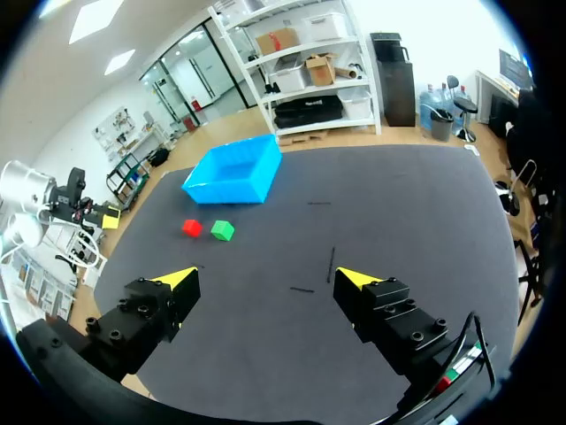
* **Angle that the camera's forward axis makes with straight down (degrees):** 43
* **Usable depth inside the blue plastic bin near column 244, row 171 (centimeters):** 7.1
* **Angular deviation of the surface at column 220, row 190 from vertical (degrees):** 1
